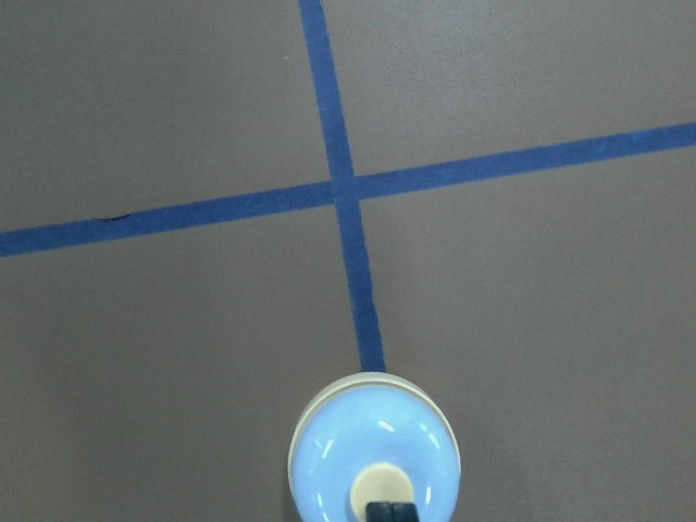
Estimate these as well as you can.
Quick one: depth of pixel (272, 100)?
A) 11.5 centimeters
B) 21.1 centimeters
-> B
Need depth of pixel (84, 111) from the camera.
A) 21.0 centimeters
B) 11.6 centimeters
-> A
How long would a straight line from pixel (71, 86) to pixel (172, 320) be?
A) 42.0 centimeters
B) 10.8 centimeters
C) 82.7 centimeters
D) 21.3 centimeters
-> B
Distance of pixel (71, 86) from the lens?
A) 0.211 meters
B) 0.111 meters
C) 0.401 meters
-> A
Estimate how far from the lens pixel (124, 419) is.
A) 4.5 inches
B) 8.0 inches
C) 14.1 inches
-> B
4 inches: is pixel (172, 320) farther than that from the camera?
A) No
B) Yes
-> B
